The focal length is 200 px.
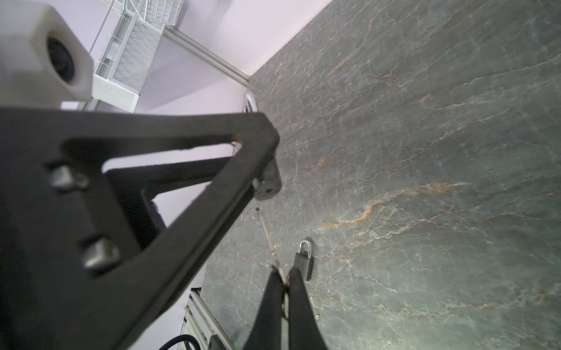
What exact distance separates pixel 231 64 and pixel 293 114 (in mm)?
446

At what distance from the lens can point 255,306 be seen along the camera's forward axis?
36.9cm

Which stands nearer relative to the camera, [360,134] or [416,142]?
[416,142]

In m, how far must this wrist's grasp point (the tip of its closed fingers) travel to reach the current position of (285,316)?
0.062

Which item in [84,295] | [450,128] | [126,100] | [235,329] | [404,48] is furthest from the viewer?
[126,100]

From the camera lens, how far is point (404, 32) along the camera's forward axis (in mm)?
279

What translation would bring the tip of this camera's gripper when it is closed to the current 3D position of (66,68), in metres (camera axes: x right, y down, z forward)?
(-0.106, -0.096, 0.002)

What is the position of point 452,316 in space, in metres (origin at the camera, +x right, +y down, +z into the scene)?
(0.144, 0.119, 0.168)

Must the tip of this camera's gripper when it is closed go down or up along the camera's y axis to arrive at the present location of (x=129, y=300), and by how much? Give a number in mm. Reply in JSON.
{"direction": "up", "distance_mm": 22}

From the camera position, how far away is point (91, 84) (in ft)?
0.352

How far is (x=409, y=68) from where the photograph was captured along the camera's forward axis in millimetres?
258

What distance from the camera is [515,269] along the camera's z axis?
14.9 cm

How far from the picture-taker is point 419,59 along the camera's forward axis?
0.250 m

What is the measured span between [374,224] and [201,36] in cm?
73.7

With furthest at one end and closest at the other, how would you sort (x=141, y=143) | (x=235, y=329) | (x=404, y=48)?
(x=235, y=329), (x=404, y=48), (x=141, y=143)

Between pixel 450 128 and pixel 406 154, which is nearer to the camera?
pixel 450 128

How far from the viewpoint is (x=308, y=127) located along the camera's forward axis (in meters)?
0.389

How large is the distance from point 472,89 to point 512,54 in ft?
0.122

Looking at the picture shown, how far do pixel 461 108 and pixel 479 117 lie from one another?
19mm

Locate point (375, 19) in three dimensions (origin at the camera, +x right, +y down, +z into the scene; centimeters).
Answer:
(15.3, -23.2, 32.7)

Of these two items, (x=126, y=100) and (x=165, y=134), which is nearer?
(x=165, y=134)

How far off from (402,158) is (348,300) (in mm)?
174

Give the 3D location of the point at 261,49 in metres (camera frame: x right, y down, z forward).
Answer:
(-0.073, -0.369, 0.651)

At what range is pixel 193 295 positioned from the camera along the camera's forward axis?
2.011 feet

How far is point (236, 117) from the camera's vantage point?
0.261 feet

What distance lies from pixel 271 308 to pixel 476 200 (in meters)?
0.207

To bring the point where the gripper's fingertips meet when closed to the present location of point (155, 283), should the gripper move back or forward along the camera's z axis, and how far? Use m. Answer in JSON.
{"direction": "back", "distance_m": 0.046}
